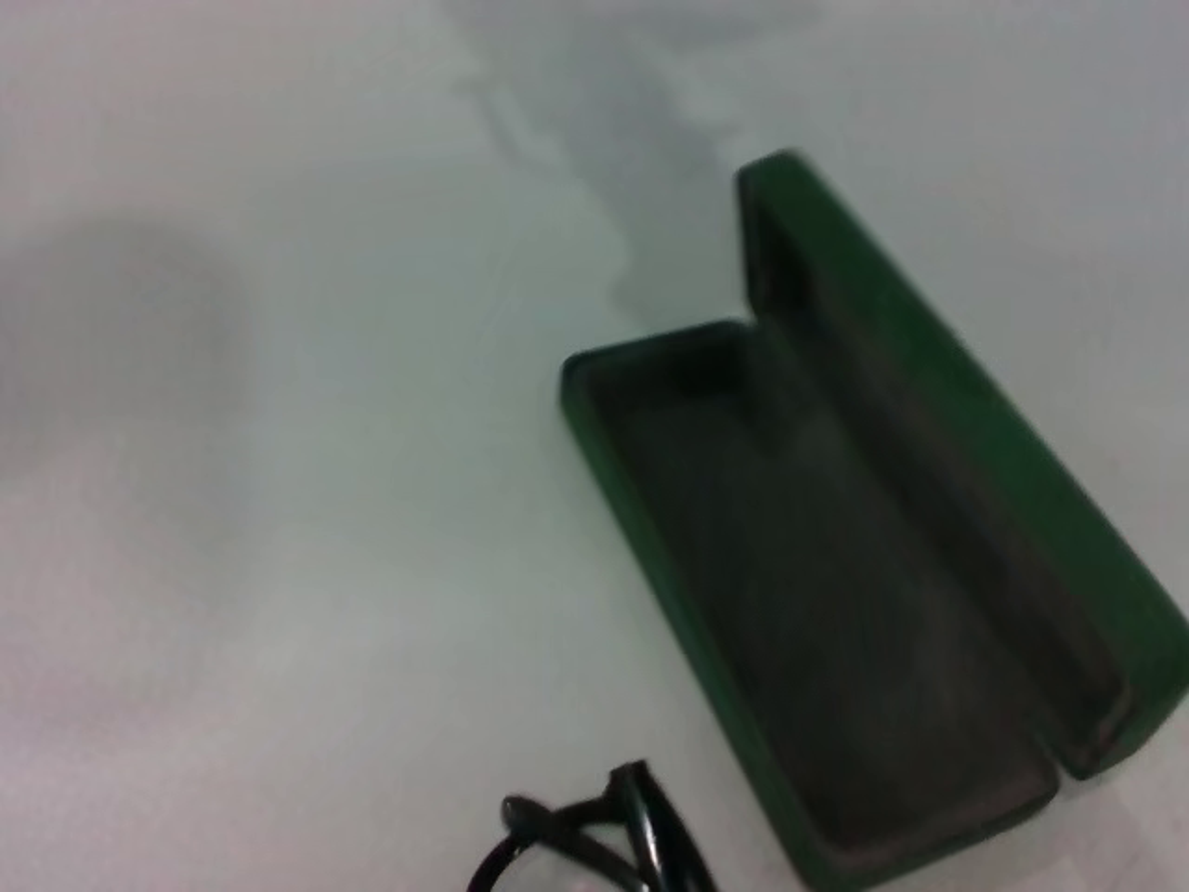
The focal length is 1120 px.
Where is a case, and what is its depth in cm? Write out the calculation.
Location: (875, 614)
Opposite edges: (666, 333), (1041, 809)
Size in pixels = sqrt((1041 - 666)^2 + (809 - 333)^2) = 606 px
Real size ≈ 16.0 cm
Distance from the camera = focal length * real size / size in pixels = 1120 * 16.0 / 606 = 29.6 cm
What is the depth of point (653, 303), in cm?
35.9
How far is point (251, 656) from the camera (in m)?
0.277
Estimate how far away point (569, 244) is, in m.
0.371
